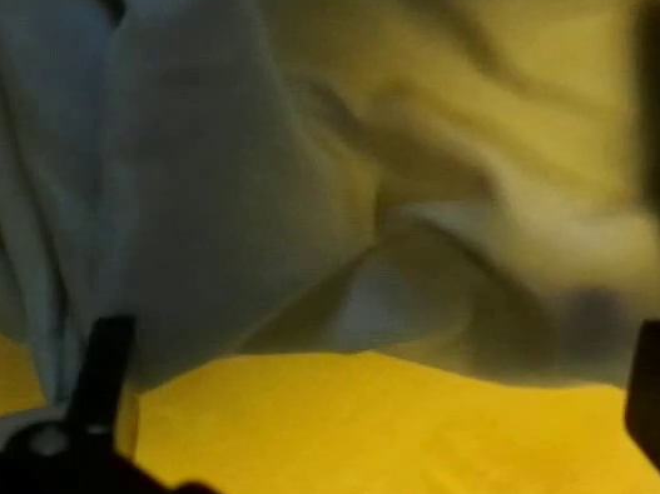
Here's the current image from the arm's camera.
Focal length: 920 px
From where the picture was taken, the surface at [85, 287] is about 16.6 centimeters away.
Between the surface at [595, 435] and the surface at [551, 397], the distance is 1.8 centimeters.
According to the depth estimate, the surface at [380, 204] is 17.7 centimeters from the camera.
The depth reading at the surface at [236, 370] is 25.6 centimeters.
